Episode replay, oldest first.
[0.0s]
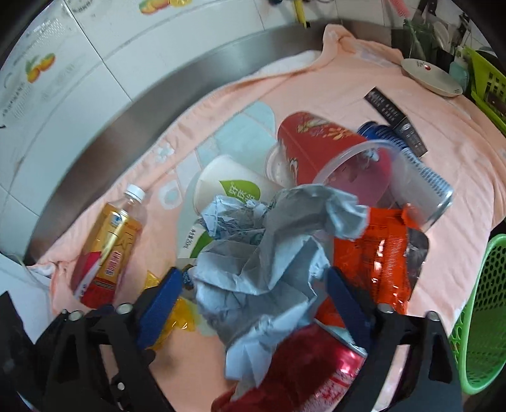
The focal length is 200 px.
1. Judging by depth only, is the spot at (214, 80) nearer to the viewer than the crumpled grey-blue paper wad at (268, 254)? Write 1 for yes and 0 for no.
0
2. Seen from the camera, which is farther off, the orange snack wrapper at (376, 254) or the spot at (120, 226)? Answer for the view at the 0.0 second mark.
The spot at (120, 226)
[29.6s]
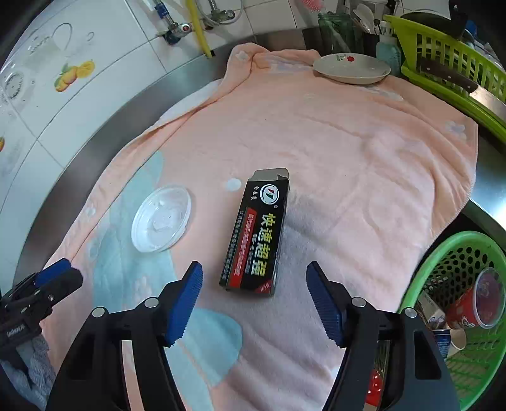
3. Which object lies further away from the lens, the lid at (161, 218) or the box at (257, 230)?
The lid
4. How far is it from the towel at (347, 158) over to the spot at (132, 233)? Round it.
28 cm
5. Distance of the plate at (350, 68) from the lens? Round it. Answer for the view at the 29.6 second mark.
31 cm
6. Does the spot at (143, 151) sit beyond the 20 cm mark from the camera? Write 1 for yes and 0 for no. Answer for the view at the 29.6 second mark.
1
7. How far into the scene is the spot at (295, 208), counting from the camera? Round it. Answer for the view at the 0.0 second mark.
7 cm
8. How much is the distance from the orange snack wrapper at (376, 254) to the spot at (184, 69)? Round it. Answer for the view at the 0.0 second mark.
38 cm
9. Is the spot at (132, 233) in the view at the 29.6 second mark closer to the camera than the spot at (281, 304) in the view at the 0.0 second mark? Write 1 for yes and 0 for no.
0
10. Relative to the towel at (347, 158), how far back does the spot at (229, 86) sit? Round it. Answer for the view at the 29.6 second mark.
19 cm
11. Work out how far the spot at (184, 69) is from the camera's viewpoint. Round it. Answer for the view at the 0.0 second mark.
26 cm
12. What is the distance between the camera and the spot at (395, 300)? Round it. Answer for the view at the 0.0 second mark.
10 cm
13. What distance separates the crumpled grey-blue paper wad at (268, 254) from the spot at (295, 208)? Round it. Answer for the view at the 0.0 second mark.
3 cm
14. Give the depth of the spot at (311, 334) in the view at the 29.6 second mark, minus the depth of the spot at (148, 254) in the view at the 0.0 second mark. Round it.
-10 cm
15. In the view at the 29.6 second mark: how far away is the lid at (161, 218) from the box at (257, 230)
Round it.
14 cm
